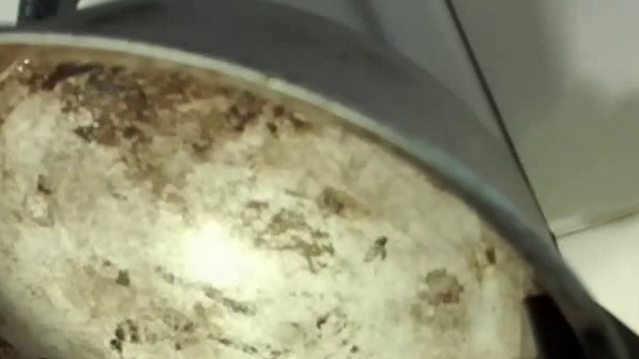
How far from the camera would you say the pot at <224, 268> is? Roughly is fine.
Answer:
It's 176 mm away.
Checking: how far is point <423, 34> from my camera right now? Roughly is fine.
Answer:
Estimated at 186 mm.
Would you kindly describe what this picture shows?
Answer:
It is a slightly blurry close-up of a large, rounded piece of cookware with a grey side and a pale surface covered in brown and dark stains.
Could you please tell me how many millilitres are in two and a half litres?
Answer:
2,500 millilitres.
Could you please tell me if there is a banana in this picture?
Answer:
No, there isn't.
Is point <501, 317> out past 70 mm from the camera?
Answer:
Yep.
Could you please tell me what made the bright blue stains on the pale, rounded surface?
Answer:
The stains on that surface are actually brown and dark, not bright blue, and the photo doesn't show what made them.
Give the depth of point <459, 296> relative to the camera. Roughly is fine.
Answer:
I'd say 169 mm.
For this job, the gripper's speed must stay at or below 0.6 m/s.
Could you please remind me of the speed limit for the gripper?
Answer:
The gripper's speed limit is 0.6 m/s.
